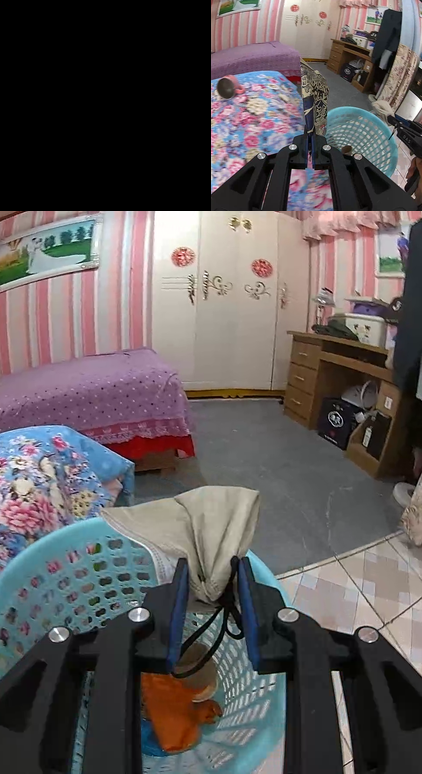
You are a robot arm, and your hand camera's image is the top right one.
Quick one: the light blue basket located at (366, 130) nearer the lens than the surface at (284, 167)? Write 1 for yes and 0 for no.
0
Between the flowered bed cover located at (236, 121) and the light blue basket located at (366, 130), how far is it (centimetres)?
40.7 centimetres.
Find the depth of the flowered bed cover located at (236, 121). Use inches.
7.5 inches.
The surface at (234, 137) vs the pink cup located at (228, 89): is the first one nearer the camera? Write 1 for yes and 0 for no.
1
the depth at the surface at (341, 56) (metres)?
1.808 metres.
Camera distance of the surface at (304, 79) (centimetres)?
9.4 centimetres.
